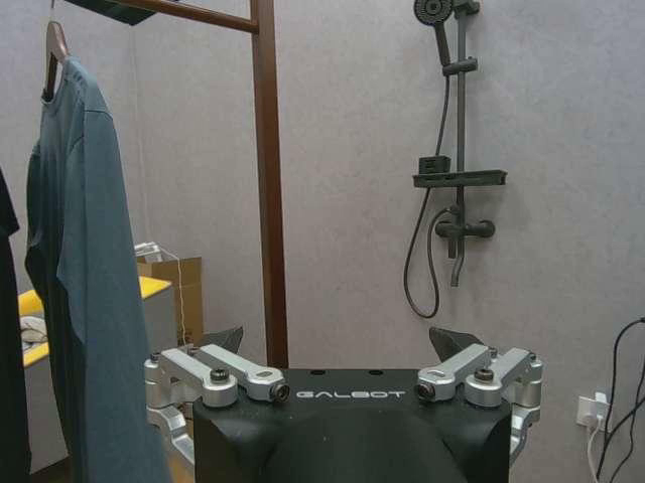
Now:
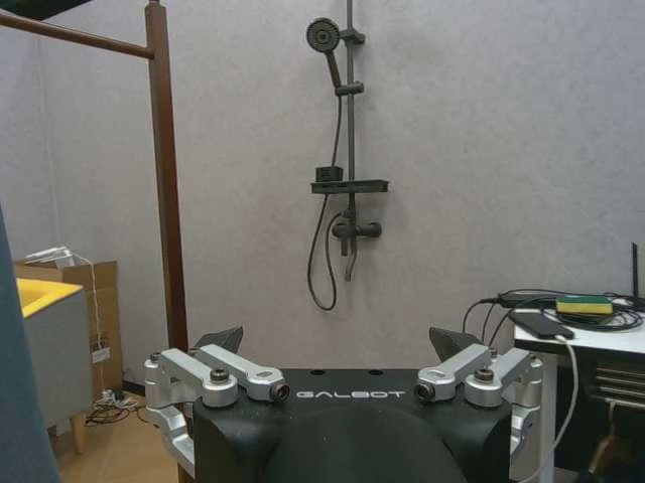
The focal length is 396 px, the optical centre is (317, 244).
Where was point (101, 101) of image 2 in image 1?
[189, 97]
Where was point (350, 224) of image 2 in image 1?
[456, 222]
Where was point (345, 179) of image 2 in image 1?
[452, 171]
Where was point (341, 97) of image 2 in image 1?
[449, 76]
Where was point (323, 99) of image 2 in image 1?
[426, 80]
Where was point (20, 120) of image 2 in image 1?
[116, 120]
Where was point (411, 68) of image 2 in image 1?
[539, 38]
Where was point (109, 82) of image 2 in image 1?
[197, 77]
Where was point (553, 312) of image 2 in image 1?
out of view
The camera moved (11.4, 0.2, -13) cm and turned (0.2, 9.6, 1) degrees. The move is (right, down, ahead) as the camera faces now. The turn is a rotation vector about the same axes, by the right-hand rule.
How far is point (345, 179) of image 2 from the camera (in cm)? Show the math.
In image 1: (452, 171)
Lens distortion: small
With the camera's turn undone = (452, 171) rotated by (-0.2, -9.6, -1) degrees = (380, 174)
Shift in x = 380 - 345 = 35 px
Pixels from centre = 380 - 317 = 63 px
Depth = (focal length * move right - pixels from centre * move ahead) / shift = (396 * 11.4 - 63 * (-13)) / 35 = (4514.4 - (-819)) / 35 = 5333.4 / 35 = 152.4 cm
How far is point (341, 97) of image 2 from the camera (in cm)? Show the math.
In image 1: (449, 76)
Lens distortion: small
With the camera's turn undone = (449, 76) rotated by (-0.2, -9.6, -1) degrees = (376, 83)
Shift in x = 376 - 341 = 35 px
Pixels from centre = 376 - 317 = 59 px
Depth = (focal length * move right - pixels from centre * move ahead) / shift = (396 * 11.4 - 59 * (-13)) / 35 = (4514.4 - (-767)) / 35 = 5281.4 / 35 = 150.9 cm
